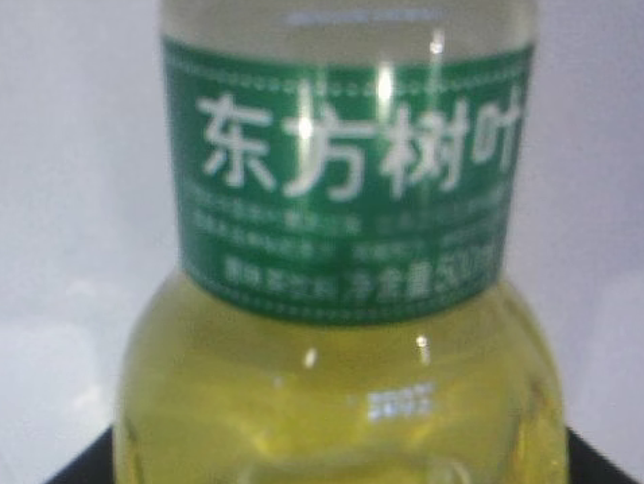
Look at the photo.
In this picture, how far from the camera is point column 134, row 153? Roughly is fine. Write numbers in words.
Fourteen centimetres
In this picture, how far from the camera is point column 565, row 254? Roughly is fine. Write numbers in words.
Fifteen centimetres
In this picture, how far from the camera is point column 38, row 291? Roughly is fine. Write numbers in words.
Fifteen centimetres
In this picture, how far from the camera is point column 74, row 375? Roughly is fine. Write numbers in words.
Sixteen centimetres
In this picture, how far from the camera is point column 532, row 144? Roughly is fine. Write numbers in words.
Fourteen centimetres
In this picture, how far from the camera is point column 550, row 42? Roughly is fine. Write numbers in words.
Fourteen centimetres
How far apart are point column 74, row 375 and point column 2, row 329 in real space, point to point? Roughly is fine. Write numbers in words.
Two centimetres
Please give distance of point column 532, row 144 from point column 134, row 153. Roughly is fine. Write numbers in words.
Nine centimetres
